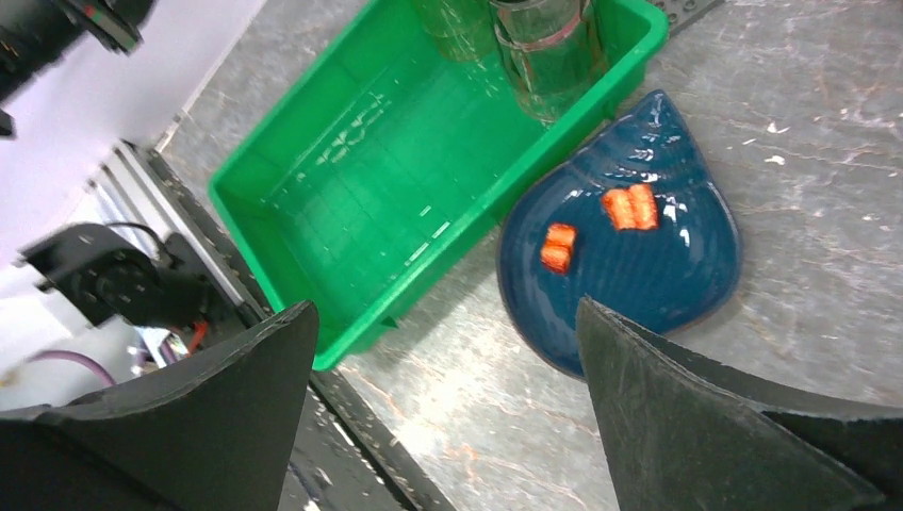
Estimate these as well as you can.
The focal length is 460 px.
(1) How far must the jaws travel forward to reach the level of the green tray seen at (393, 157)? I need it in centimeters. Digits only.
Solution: 28.2
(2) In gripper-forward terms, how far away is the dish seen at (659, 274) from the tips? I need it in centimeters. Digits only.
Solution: 11.4
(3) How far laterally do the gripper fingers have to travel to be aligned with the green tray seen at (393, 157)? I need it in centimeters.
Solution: 5.3 to the left
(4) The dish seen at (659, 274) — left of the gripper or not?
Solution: no
